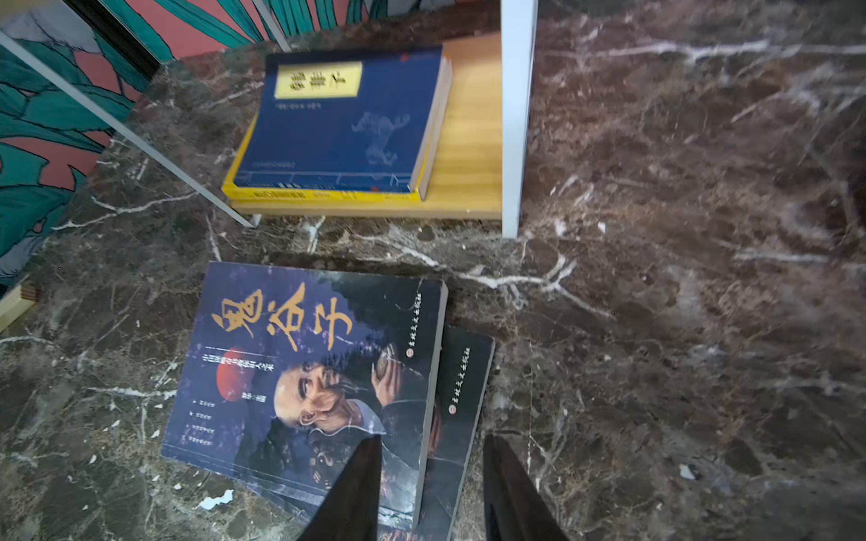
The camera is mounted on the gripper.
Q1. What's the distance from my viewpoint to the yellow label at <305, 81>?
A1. 0.294 metres.

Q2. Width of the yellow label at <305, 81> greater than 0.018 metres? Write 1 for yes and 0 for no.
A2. 1

